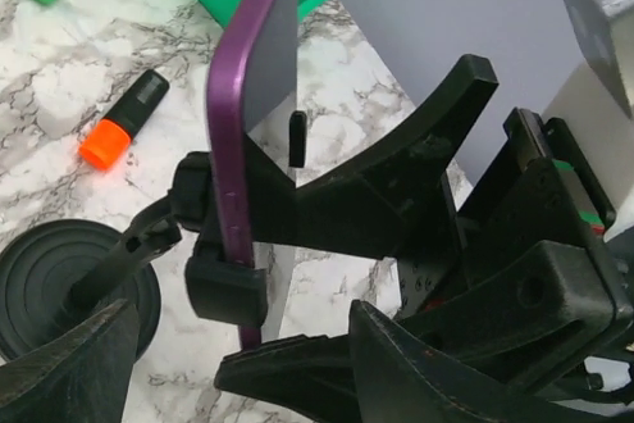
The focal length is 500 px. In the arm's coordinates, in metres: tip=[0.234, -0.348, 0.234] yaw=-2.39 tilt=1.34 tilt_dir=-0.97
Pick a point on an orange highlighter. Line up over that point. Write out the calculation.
Orange highlighter: pixel (112, 136)
Going straight down, the gripper lands at: (242, 312)
Gap right in the picture ~ -0.004 m
Gap up in the picture ~ 0.185 m
Picture right, in the arm's axes = (cos(yaw), sin(yaw)) = (cos(-2.39), sin(-2.39)) = (-0.731, -0.683)
Picture up, in the arm's axes = (-sin(yaw), cos(yaw)) = (0.683, -0.731)
Move = gap right * picture right + gap up * picture up = -0.004 * (-0.731, -0.683) + 0.185 * (0.683, -0.731) = (0.129, -0.133) m
Goal = tip + move = (0.234, -0.348) + (0.129, -0.133) = (0.363, -0.481) m
Length of the move = sqrt(0.129**2 + (-0.133)**2) = 0.185 m
Already lined up (within 0.02 m)? 0.185 >= 0.02, so no
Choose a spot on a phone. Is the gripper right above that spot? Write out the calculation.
Phone: pixel (254, 66)
Going straight down, the gripper lands at: (242, 312)
Gap right in the picture ~ -0.028 m, after correcting for the viewing angle (in raw pixels, the point is right of the landing spot)
Gap up in the picture ~ 0.040 m
Picture right, in the arm's axes = (cos(yaw), sin(yaw)) = (cos(-2.39), sin(-2.39)) = (-0.731, -0.683)
Picture up, in the arm's axes = (-sin(yaw), cos(yaw)) = (0.683, -0.731)
Move = gap right * picture right + gap up * picture up = -0.028 * (-0.731, -0.683) + 0.040 * (0.683, -0.731) = (0.048, -0.010) m
Goal = tip + move = (0.234, -0.348) + (0.048, -0.010) = (0.282, -0.358) m
Length of the move = sqrt(0.048**2 + (-0.010)**2) = 0.049 m
Lined up (within 0.02 m)? 0.049 >= 0.02, so no
